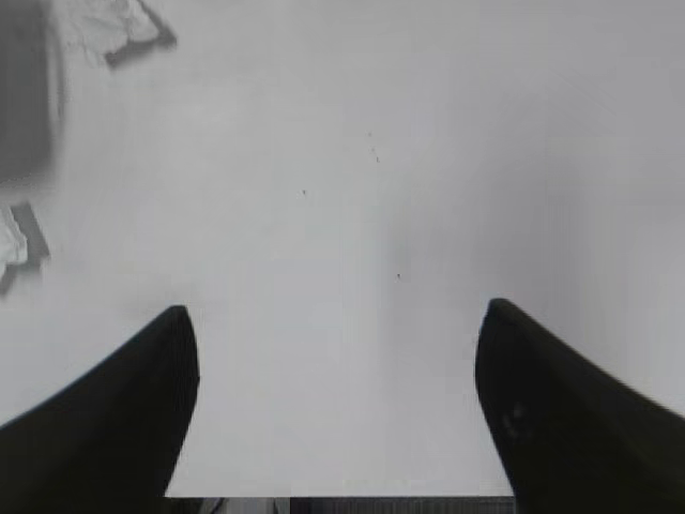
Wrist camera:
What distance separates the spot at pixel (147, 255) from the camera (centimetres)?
33.8 centimetres

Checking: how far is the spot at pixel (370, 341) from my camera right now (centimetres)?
34.5 centimetres

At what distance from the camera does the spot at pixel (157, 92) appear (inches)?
12.7 inches

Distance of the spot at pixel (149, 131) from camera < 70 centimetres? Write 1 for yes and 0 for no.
1

